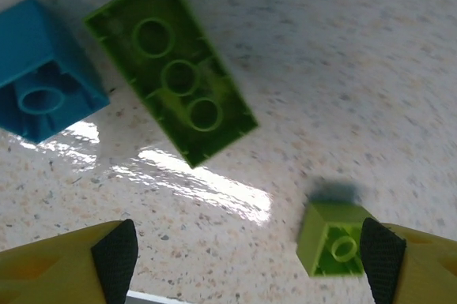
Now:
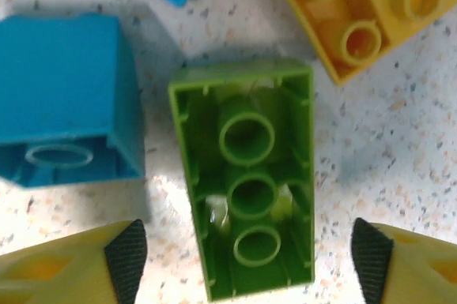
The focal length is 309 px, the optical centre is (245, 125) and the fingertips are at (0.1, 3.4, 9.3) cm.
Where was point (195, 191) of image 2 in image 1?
[141, 89]
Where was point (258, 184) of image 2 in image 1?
[179, 67]
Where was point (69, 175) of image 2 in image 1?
[60, 120]
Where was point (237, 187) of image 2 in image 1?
[166, 74]
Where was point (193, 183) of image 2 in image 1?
[132, 81]
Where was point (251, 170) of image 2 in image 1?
[170, 60]
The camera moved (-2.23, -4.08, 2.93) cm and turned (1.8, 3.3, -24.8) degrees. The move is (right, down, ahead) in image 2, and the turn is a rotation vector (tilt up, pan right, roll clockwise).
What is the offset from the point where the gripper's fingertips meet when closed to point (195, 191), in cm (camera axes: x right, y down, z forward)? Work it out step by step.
In image 1: (141, 89)
Lens distortion: small
With the camera's turn undone = (141, 89) rotated by (-1.8, -3.3, 24.8) degrees = (145, 53)
Shift in y = 53 − 191 = -138 px
Pixels from centre = 53 − 125 = -72 px
Depth = (focal length × move down − pixels from centre × move ahead) ÷ shift = (309 × (-4.08) − (-72) × 2.93) ÷ (-138) = (-1260.72 − (-210.96)) ÷ (-138) = -1049.76 ÷ (-138) = 7.6 cm
Right of the camera = (x − centre x) × depth ÷ focal length = (195 − 245) × 7.6 ÷ 309 = -1.2 cm
Down from the camera = (y − centre y) × depth ÷ focal length = (191 − 125) × 7.6 ÷ 309 = 1.6 cm
Offset = (right, down, depth) − fingertips = (-1.2, 1.6, 7.6) − (0.1, 3.4, 9.3) = (-1.3, -1.8, -1.7) cm
Would the fingertips close on that exact spot? no
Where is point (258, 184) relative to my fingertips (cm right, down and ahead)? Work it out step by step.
In image 1: (179, 67)
Lens distortion: small
With the camera's turn undone = (179, 67) rotated by (-1.8, -3.3, 24.8) degrees = (190, 50)
Shift in y = 50 − 184 = -134 px
Pixels from centre = 50 − 125 = -75 px
Depth = (focal length × move down − pixels from centre × move ahead) ÷ shift = (309 × (-4.08) − (-75) × 2.93) ÷ (-134) = (-1260.72 − (-219.75)) ÷ (-134) = -1040.97 ÷ (-134) = 7.8 cm
Right of the camera = (x − centre x) × depth ÷ focal length = (258 − 245) × 7.8 ÷ 309 = 0.3 cm
Down from the camera = (y − centre y) × depth ÷ focal length = (184 − 125) × 7.8 ÷ 309 = 1.5 cm
Offset = (right, down, depth) − fingertips = (0.3, 1.5, 7.8) − (0.1, 3.4, 9.3) = (0.2, -1.9, -1.5) cm
Would the fingertips close on that exact spot? no
